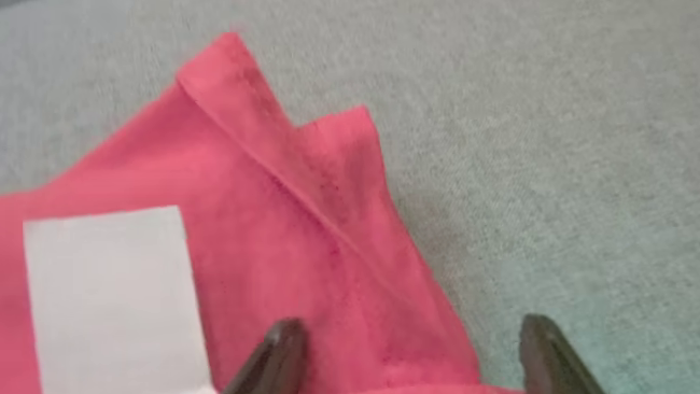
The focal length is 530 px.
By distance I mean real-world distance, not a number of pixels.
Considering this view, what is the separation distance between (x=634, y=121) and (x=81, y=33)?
198 millimetres

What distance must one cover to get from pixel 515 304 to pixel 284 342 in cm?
5.4

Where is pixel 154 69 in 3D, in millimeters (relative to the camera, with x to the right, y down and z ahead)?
(-64, -41, 192)

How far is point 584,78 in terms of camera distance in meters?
0.17

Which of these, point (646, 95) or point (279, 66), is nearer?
point (646, 95)

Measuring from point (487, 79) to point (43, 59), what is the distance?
0.511ft

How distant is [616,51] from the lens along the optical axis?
0.593 ft

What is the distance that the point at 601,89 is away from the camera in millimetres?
167

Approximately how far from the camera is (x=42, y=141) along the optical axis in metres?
0.17

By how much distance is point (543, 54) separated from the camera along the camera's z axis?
18.1 centimetres

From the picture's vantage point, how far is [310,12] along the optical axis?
21.2 centimetres

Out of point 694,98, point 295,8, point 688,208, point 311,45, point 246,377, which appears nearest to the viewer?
point 246,377

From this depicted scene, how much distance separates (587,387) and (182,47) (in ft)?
0.57

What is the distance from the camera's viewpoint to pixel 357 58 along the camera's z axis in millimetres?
186

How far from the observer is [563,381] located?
0.08 m

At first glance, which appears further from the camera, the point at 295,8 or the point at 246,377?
the point at 295,8

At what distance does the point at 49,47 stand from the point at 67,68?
0.02 m

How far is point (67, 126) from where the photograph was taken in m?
0.17

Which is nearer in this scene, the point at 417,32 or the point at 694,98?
the point at 694,98

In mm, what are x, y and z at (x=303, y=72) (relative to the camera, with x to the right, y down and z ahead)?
(-14, -39, 182)

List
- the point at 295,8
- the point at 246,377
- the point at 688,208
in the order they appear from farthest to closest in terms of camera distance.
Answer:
the point at 295,8
the point at 688,208
the point at 246,377

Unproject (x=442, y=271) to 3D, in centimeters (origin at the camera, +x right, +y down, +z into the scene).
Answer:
(2.2, 1.8, 12.5)

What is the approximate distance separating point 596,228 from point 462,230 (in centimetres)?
3.4
